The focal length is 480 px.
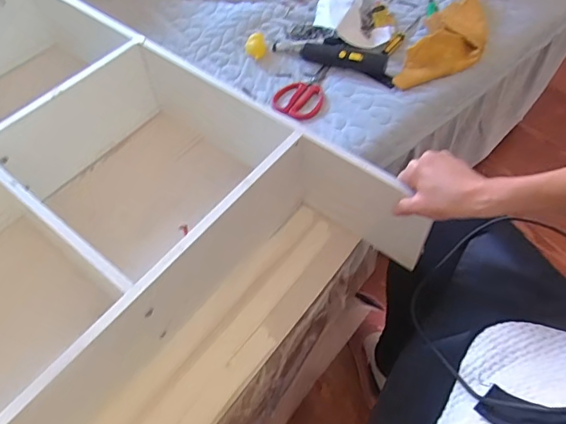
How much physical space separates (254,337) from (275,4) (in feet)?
2.278

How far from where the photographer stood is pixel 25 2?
0.827 meters

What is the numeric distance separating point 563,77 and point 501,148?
0.372m

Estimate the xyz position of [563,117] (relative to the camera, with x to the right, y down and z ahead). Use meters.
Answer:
(0.834, -0.282, 1.395)

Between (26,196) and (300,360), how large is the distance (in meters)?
0.368

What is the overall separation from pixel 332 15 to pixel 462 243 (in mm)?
500

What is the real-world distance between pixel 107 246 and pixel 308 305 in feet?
1.109

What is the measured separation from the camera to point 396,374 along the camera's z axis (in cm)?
56.2

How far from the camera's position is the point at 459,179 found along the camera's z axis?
47.6cm

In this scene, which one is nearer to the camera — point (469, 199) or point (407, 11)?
point (469, 199)

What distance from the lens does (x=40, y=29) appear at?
33.83 inches

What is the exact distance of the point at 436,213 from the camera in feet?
1.607

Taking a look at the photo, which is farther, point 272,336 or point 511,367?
point 272,336

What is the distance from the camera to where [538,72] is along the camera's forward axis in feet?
3.369

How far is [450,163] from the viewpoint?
0.494m

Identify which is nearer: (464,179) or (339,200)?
(464,179)

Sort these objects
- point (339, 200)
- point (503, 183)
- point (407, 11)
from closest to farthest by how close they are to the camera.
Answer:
point (503, 183)
point (339, 200)
point (407, 11)

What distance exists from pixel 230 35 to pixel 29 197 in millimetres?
525

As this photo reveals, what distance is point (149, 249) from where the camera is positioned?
0.773 meters

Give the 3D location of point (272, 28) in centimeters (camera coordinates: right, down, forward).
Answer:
(-2.0, -36.9, 94.0)

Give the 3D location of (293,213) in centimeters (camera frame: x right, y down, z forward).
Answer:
(1.6, 0.1, 69.6)

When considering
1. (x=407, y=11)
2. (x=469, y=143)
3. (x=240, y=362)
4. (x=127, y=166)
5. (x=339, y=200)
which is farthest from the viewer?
(x=469, y=143)

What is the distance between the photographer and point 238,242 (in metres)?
0.683
